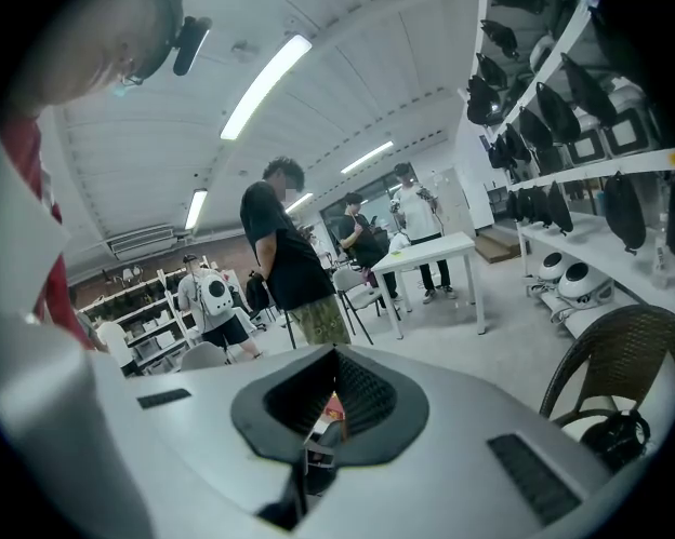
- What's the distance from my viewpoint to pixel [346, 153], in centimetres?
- The camera is 290.1 centimetres from pixel [346, 153].
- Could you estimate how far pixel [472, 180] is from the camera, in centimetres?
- About 293.5 centimetres from the camera.
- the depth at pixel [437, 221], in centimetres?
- Pixel [437, 221] sits about 163.9 centimetres away.
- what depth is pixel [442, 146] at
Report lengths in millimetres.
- Pixel [442, 146] sits about 3113 millimetres away.
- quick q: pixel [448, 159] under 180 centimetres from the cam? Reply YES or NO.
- NO
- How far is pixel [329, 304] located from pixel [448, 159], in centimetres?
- Just about 465.8 centimetres.
